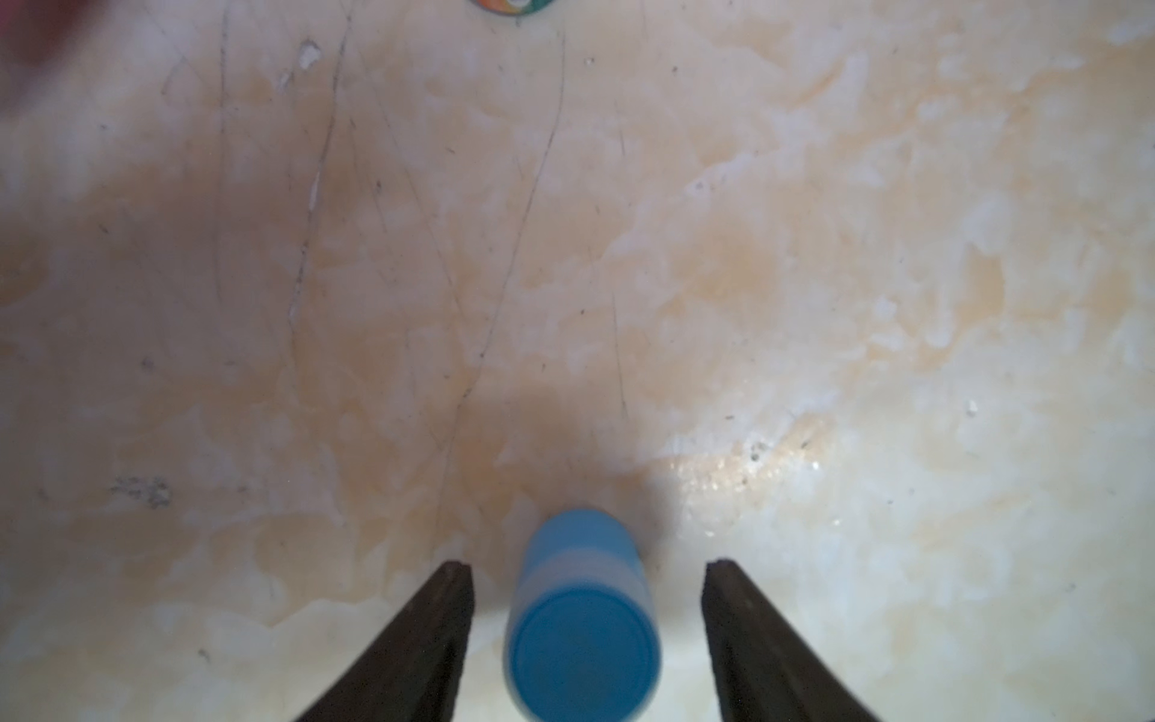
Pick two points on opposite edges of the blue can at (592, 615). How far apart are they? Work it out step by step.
Actual span ≈ 2.9 cm
Opposite edges: (510, 615), (654, 615)
Apparent span = 654 − 510 = 144 px
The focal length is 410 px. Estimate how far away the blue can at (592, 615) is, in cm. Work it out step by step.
Distance from the camera = focal length × actual span ÷ apparent span = 410 × 2.9 ÷ 144 = 8.3 cm
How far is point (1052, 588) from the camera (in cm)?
12.1
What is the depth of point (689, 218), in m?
0.110
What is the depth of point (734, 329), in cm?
11.2
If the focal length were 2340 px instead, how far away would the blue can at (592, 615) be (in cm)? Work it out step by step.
Distance from the camera = focal length × actual span ÷ apparent span = 2340 × 2.9 ÷ 144 = 47.1 cm
